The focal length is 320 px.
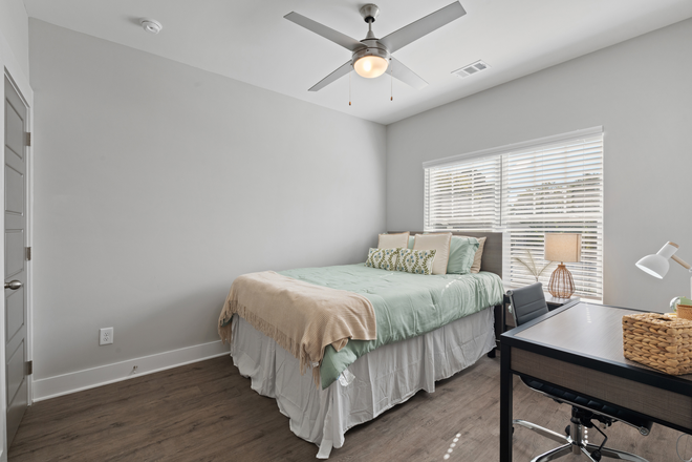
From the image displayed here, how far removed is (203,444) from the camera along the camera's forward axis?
1.88 m

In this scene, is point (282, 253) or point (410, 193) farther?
point (410, 193)

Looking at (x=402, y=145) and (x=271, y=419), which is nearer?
(x=271, y=419)

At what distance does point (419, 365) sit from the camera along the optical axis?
2.40 meters

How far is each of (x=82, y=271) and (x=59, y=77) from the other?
4.90 feet

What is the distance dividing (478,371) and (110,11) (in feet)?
13.1

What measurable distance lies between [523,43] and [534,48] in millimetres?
157

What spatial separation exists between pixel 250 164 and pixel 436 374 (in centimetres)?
266

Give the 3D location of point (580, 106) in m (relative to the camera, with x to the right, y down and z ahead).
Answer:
(2.10, -1.12, 2.91)

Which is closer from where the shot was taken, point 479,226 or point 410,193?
point 479,226

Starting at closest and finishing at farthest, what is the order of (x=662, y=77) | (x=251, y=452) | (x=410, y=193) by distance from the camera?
(x=251, y=452) → (x=662, y=77) → (x=410, y=193)

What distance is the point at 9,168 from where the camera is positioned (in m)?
1.87

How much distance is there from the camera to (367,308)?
6.57 feet

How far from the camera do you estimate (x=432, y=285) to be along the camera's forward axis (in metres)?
2.59

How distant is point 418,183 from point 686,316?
333 centimetres

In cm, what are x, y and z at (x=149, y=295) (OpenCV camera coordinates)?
(-173, 57, 285)

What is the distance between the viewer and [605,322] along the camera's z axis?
162cm

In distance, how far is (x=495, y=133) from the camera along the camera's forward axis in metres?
3.53

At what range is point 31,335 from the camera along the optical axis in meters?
2.35

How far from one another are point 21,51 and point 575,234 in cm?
432

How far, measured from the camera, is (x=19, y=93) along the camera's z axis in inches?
80.7

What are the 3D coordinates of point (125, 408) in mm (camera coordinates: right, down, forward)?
(-1539, 1239, 2262)

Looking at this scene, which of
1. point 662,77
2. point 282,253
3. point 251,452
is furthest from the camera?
point 282,253
